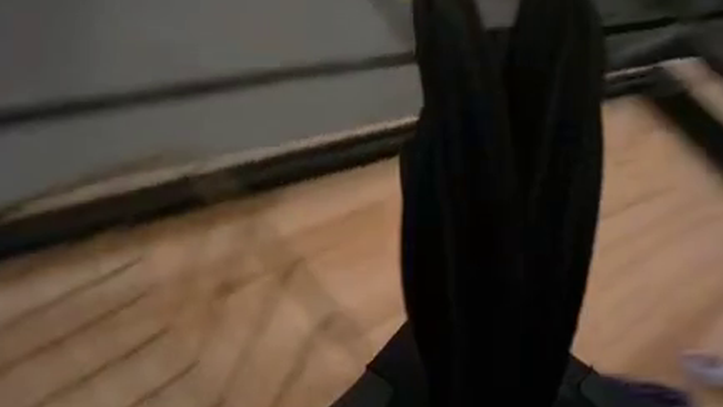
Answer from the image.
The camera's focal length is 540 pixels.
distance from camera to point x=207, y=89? Along the camera's viewing axis, point x=207, y=89 is 172.5 centimeters out.
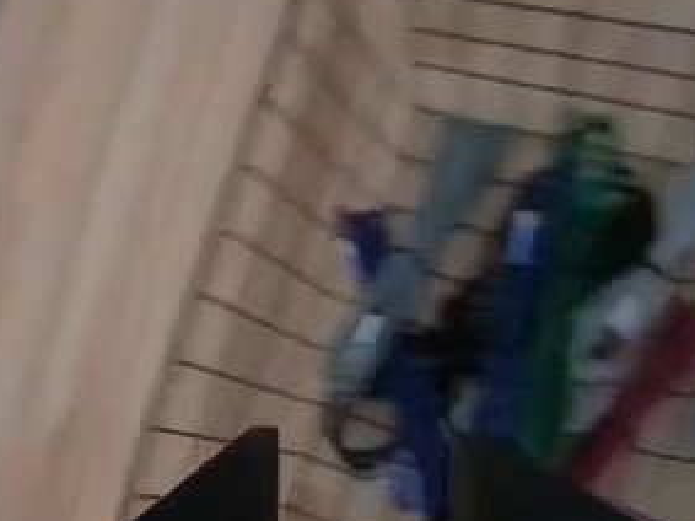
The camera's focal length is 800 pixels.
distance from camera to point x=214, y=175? Along the camera's viewing axis, point x=214, y=175 is 47.0 centimeters out.
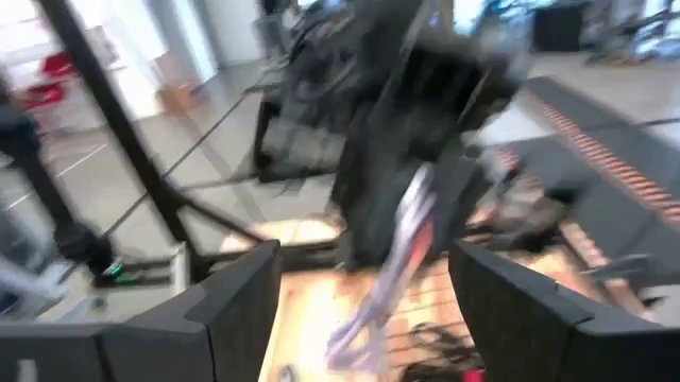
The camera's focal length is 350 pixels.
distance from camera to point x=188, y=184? Along the camera's viewing axis, point x=188, y=184 is 312.9 centimeters out.
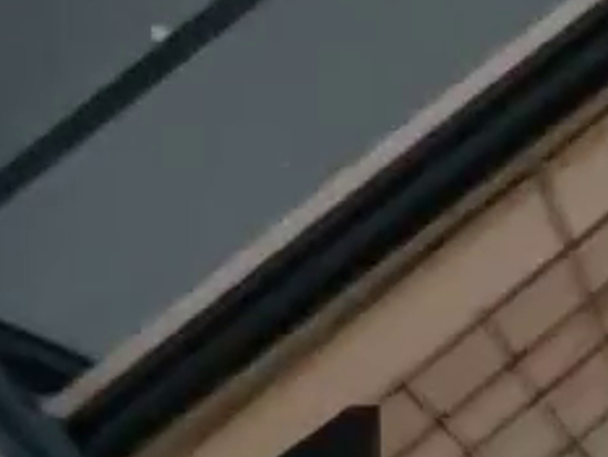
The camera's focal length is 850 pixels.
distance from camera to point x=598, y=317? Along the camera's viewing axis, point x=598, y=317 is 27.2 centimeters out.
